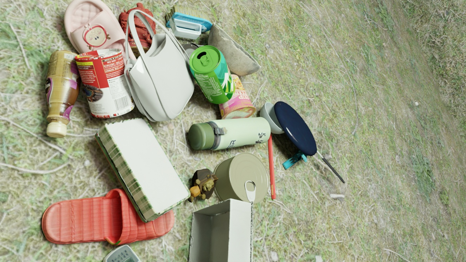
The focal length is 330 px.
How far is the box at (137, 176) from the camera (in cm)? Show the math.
Opposite edges: (114, 122), (168, 211)
Physical size ~ 20.8 cm
Size in pixels = sqrt((168 - 114)**2 + (211 - 122)**2) = 104 px
Distance = focal length * physical size / size in pixels = 330 * 20.8 / 104 = 66.0 cm
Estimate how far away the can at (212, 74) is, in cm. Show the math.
Opposite edges: (198, 47), (226, 101)
Physical size ~ 14.7 cm
Size in pixels = sqrt((226 - 198)**2 + (101 - 47)**2) = 61 px
Distance = focal length * physical size / size in pixels = 330 * 14.7 / 61 = 79.5 cm
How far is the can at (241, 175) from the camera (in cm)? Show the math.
Opposite edges: (214, 173), (267, 173)
Physical size ~ 13.4 cm
Size in pixels = 267 - 214 = 53 px
Distance = focal length * physical size / size in pixels = 330 * 13.4 / 53 = 83.4 cm
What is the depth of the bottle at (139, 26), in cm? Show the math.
Opposite edges: (128, 10), (147, 50)
Physical size ~ 10.4 cm
Size in pixels = sqrt((147 - 128)**2 + (50 - 10)**2) = 44 px
Distance = focal length * physical size / size in pixels = 330 * 10.4 / 44 = 78.0 cm
